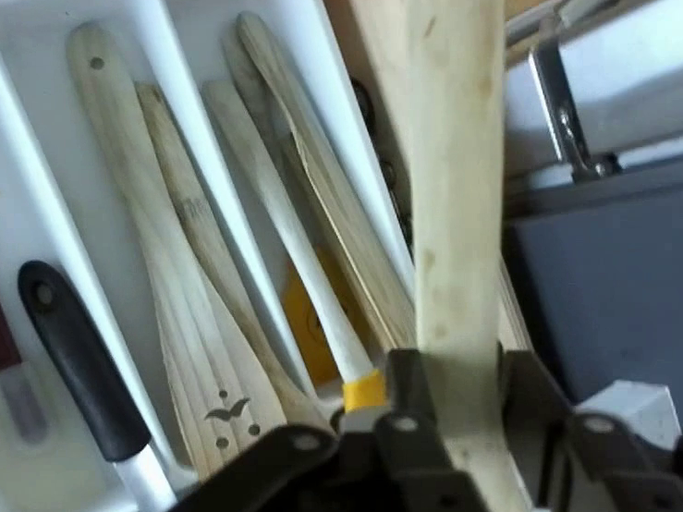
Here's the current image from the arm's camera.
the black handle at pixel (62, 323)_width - 2.7 cm.
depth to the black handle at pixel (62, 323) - 37.0 cm.
